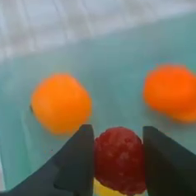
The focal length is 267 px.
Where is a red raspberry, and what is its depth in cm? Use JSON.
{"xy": [118, 158], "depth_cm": 9.9}
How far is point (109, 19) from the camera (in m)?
0.319
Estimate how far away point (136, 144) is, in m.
0.103
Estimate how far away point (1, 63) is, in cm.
29.6
